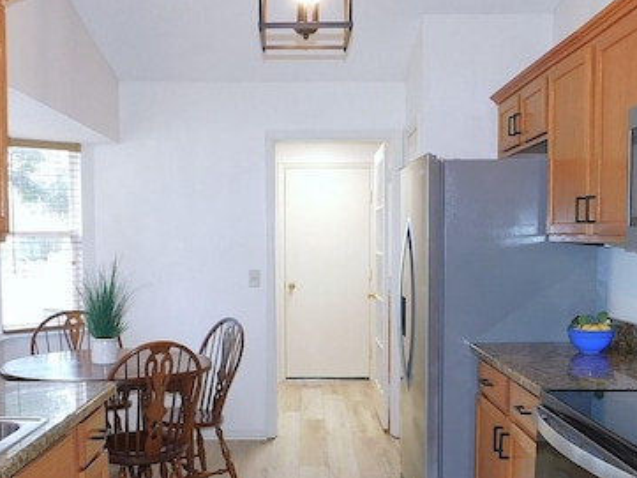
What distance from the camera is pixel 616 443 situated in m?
1.62

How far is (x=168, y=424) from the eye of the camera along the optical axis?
3.22 metres

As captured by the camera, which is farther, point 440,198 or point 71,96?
point 71,96

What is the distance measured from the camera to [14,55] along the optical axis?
3.08m

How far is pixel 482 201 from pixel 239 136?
217 cm

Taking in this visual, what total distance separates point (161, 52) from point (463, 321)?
2.54 m

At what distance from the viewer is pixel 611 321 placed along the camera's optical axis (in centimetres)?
306

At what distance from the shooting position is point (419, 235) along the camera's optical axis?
126 inches

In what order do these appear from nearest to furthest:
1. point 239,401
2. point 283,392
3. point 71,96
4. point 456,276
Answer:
point 456,276, point 71,96, point 239,401, point 283,392

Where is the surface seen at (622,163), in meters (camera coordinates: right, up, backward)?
(1.00, 0.24, -2.39)

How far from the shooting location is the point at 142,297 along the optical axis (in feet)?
15.6

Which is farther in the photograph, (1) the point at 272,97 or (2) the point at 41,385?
(1) the point at 272,97

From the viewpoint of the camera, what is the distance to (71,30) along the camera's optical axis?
386 centimetres

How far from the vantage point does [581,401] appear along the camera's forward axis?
199cm

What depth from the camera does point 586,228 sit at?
264 cm

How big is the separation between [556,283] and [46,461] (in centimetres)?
226

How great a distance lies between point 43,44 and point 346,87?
2012mm

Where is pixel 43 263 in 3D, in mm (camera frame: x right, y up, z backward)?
(-1790, -165, -4582)

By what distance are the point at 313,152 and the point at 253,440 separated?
298cm

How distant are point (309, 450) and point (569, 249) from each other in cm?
223

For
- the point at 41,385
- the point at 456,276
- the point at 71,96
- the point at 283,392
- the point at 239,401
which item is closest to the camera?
the point at 41,385

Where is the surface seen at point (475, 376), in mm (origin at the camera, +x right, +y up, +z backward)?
(691, -608, -3090)
